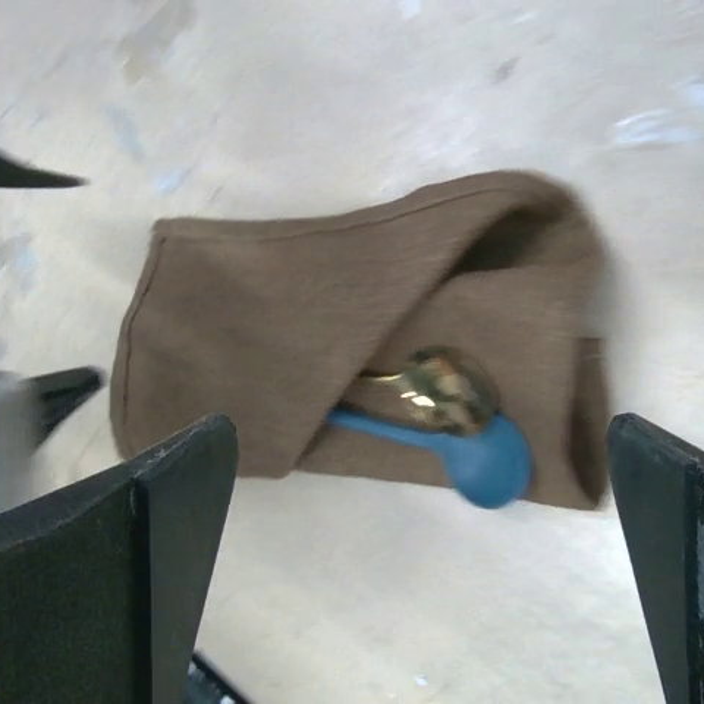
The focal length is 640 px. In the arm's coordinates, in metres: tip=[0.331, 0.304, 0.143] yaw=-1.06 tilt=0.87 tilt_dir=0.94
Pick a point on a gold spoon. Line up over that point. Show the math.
Gold spoon: at (445, 385)
Where the gripper would land: (537, 375)
Gap right in the image: about -0.041 m
Gap up in the image: about -0.007 m
Image right, in the arm's axes = (cos(yaw), sin(yaw)) = (cos(-1.06), sin(-1.06)) = (0.489, -0.872)
Image up, in the arm's axes = (-sin(yaw), cos(yaw)) = (0.872, 0.489)
Move = gap right * image right + gap up * image up = -0.041 * (0.489, -0.872) + (-0.007) * (0.872, 0.489) = (-0.026, 0.032) m
Goal = tip + move = (0.331, 0.304) + (-0.026, 0.032) = (0.305, 0.336) m
Length of the move = sqrt((-0.026)^2 + 0.032^2) = 0.041 m
Already lined up (within 0.02 m)? 0.041 >= 0.02, so no
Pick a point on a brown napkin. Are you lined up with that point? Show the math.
Brown napkin: at (280, 304)
Where the gripper would land: (537, 375)
Gap right in the image: about -0.118 m
Gap up in the image: about 0.025 m
Image right, in the arm's axes = (cos(yaw), sin(yaw)) = (cos(-1.06), sin(-1.06)) = (0.489, -0.872)
Image up, in the arm's axes = (-sin(yaw), cos(yaw)) = (0.872, 0.489)
Move = gap right * image right + gap up * image up = -0.118 * (0.489, -0.872) + 0.025 * (0.872, 0.489) = (-0.036, 0.115) m
Goal = tip + move = (0.331, 0.304) + (-0.036, 0.115) = (0.295, 0.419) m
Length of the move = sqrt((-0.036)^2 + 0.115^2) = 0.121 m
Lined up (within 0.02 m)? 0.121 >= 0.02, so no
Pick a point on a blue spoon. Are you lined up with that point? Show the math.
Blue spoon: at (487, 461)
Where the gripper would land: (537, 375)
Gap right in the image: about -0.025 m
Gap up in the image: about -0.040 m
Image right, in the arm's axes = (cos(yaw), sin(yaw)) = (cos(-1.06), sin(-1.06)) = (0.489, -0.872)
Image up, in the arm's axes = (-sin(yaw), cos(yaw)) = (0.872, 0.489)
Move = gap right * image right + gap up * image up = -0.025 * (0.489, -0.872) + (-0.040) * (0.872, 0.489) = (-0.047, 0.002) m
Goal = tip + move = (0.331, 0.304) + (-0.047, 0.002) = (0.284, 0.306) m
Length of the move = sqrt((-0.047)^2 + 0.002^2) = 0.047 m
Lined up (within 0.02 m)? 0.047 >= 0.02, so no
